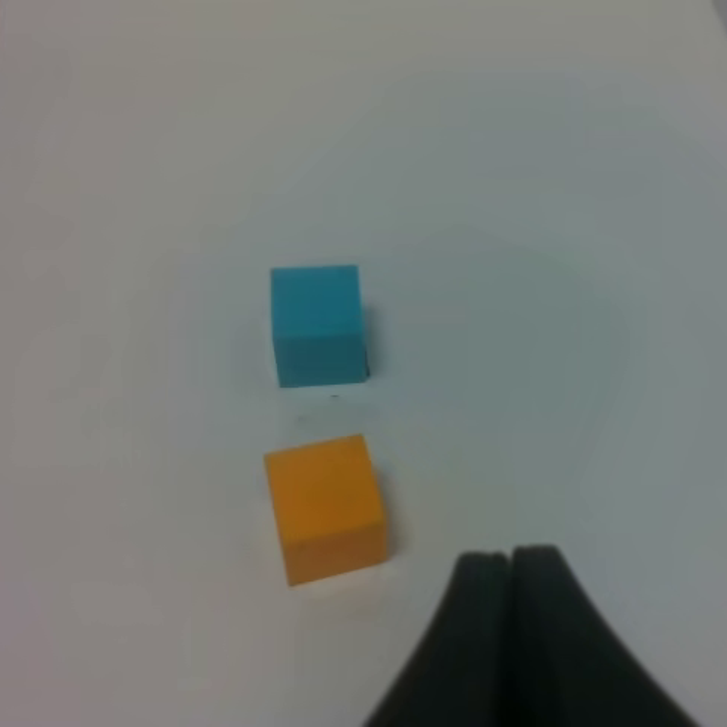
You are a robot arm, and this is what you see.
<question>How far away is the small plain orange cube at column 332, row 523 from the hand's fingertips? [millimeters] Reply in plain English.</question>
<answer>Estimated at 239 mm.</answer>
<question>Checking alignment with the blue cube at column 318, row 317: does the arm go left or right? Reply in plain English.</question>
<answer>Left!</answer>
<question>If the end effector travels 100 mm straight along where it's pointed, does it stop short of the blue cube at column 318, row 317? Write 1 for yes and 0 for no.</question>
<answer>1</answer>
